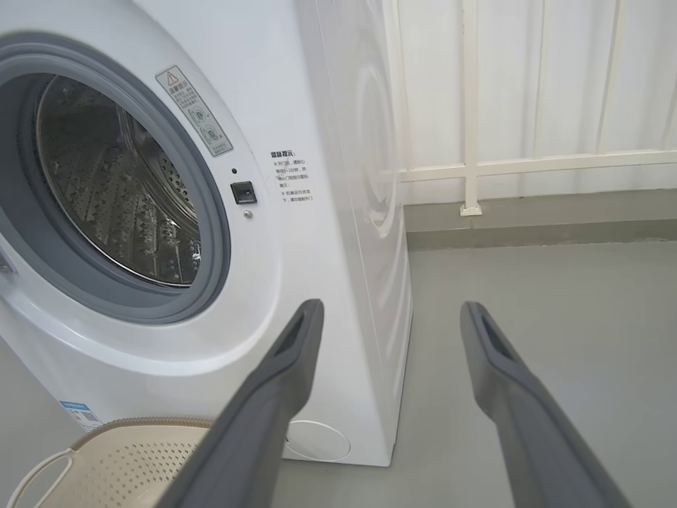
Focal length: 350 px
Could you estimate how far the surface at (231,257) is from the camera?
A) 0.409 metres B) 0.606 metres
A) 0.409 metres

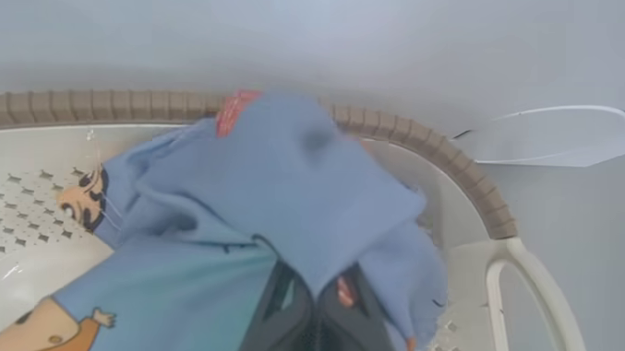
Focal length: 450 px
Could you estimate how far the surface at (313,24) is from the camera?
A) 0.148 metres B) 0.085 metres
A) 0.148 metres

